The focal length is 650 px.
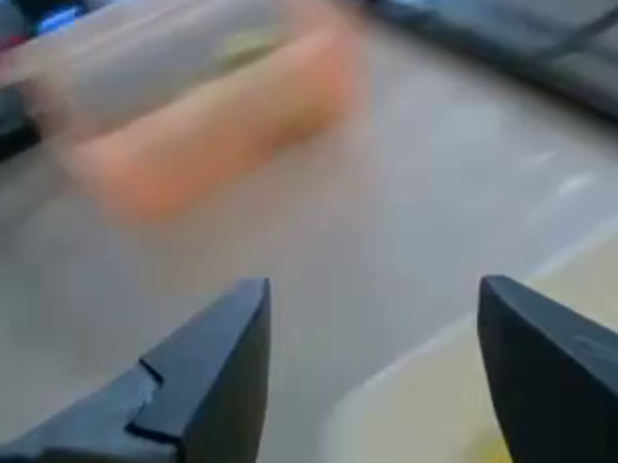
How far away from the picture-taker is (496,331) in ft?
0.333

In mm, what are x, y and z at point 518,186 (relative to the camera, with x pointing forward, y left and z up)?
(349, -112, 25)

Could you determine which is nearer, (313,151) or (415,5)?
(313,151)

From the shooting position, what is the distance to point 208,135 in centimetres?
38.1

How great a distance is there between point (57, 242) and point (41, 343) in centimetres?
7.6

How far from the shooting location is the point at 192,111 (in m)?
0.366

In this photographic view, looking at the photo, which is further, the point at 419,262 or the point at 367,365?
the point at 419,262

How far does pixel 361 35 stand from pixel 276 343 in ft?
0.921

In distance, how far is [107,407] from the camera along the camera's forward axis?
2.60 inches

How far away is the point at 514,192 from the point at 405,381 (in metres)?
0.187

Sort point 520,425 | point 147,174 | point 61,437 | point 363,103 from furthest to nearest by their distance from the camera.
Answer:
point 363,103
point 147,174
point 520,425
point 61,437

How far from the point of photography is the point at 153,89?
45.2cm

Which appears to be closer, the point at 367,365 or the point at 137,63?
the point at 367,365

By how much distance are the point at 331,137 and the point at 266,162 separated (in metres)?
0.044

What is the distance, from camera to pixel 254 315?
0.294 ft

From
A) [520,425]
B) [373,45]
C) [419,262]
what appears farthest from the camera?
[373,45]

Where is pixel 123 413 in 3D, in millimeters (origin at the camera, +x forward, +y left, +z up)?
(65, 18, -18)

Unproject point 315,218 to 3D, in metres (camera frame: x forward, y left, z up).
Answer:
(0.368, -0.004, 0.008)

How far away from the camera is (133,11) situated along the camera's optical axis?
486 millimetres

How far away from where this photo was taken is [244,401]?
0.274 ft

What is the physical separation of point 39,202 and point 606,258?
35.6 cm

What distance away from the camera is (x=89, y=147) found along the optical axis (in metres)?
0.354

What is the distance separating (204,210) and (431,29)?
0.214 m
